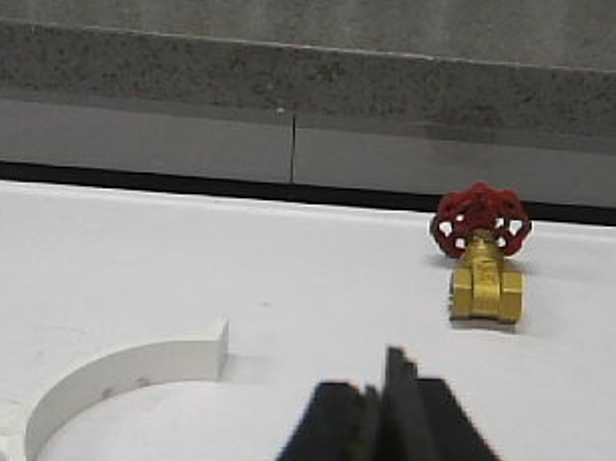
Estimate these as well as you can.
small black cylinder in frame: no
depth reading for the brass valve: 482 millimetres
